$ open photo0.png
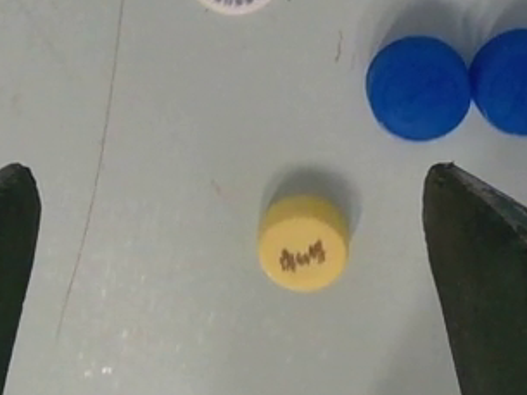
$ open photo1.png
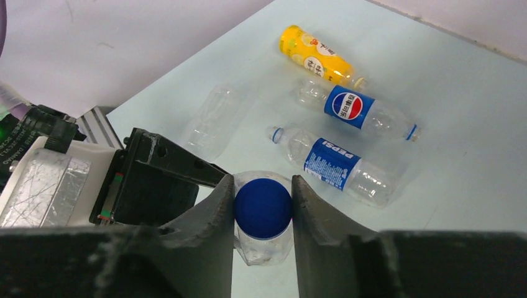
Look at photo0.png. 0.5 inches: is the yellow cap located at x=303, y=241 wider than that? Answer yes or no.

Yes

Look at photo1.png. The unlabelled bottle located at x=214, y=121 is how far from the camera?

23.1 inches

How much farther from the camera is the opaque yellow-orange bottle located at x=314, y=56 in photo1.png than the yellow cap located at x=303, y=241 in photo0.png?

12.1 inches

